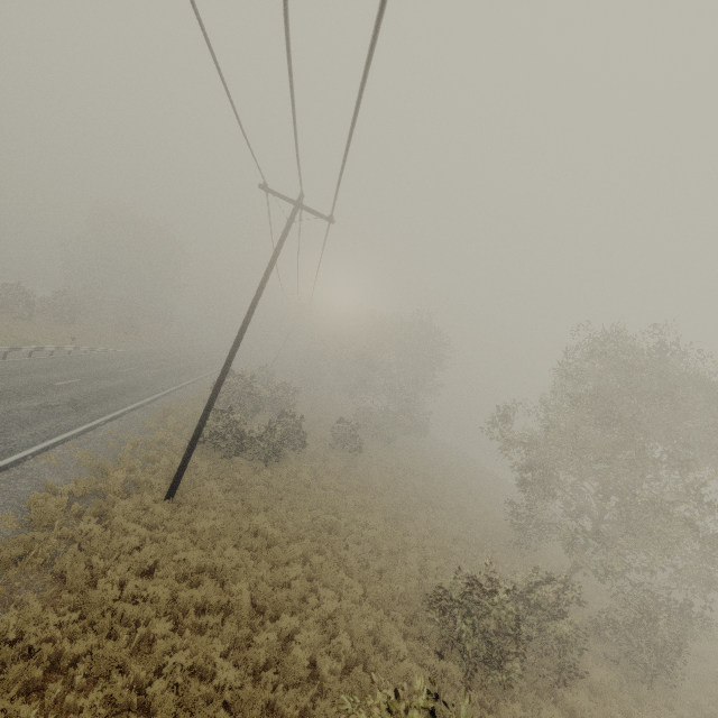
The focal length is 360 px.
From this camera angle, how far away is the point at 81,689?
6.63 m

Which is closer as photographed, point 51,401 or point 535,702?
point 535,702

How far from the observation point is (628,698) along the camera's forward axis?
12.0 meters

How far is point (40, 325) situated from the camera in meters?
31.3

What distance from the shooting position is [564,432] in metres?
17.2

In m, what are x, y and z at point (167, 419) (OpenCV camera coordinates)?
(-10.67, 3.35, 20.03)

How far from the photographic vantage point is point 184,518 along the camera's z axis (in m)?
12.3

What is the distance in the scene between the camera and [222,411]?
18781mm

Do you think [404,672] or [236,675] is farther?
[404,672]

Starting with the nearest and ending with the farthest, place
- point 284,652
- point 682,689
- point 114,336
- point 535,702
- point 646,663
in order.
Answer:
1. point 284,652
2. point 535,702
3. point 646,663
4. point 682,689
5. point 114,336

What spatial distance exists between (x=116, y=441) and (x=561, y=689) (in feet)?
62.0

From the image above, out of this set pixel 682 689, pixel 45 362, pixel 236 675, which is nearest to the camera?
pixel 236 675

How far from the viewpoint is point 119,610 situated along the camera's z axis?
7.91 metres

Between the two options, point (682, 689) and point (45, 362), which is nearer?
point (682, 689)

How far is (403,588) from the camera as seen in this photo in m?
12.9

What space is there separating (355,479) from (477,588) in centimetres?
1259

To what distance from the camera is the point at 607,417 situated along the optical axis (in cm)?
1534

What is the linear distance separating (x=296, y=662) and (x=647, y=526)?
47.5 ft

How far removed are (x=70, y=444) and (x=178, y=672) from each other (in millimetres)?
10921

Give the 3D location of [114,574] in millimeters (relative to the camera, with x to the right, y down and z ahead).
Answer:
(-6064, 5367, 8922)

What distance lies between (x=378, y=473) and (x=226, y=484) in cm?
1297
